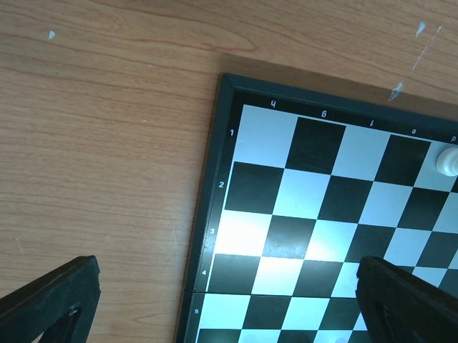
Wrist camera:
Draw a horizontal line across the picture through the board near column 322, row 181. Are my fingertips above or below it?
Below.
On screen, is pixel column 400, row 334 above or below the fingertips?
Below.
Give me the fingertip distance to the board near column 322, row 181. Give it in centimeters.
~10.5 cm.
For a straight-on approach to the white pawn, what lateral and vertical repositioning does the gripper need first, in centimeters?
Right by 14.1 cm, up by 0.3 cm.
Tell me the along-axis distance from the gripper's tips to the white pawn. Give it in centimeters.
~9.4 cm.
